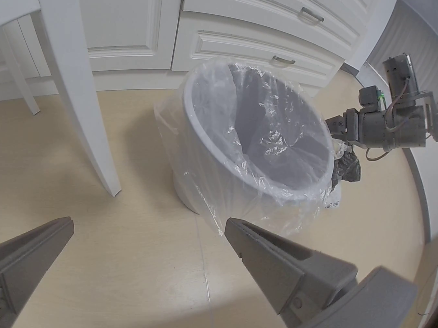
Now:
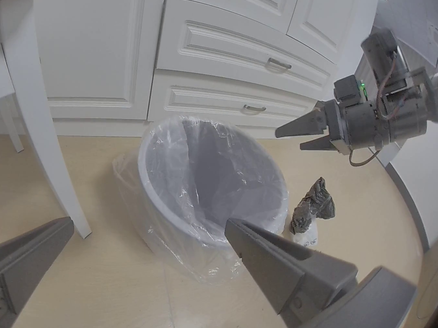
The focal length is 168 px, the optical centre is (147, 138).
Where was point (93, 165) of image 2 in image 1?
[116, 120]
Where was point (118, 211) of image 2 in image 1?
[147, 166]
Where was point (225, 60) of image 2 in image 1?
[257, 4]
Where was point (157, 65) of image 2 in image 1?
[184, 7]
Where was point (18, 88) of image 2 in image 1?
[44, 4]
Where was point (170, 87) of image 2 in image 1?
[197, 32]
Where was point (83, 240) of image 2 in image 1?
[113, 198]
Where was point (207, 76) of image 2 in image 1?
[237, 21]
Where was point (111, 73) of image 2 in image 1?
[132, 17]
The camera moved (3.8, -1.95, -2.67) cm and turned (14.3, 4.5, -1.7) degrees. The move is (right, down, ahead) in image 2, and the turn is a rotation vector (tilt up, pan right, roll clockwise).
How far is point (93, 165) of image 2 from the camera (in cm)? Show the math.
Match in image 1: (116, 120)
Lens distortion: small
With the camera's turn undone = (116, 120) rotated by (-14.3, -4.5, 1.7) degrees = (102, 161)
Disparity in x = 102 − 93 = 9 px, too small to triangulate
Depth by eye ≈ 49.2 cm
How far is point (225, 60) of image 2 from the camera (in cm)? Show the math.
Match in image 1: (257, 4)
Lens distortion: too large to triangulate
Depth by eye ≈ 42.2 cm
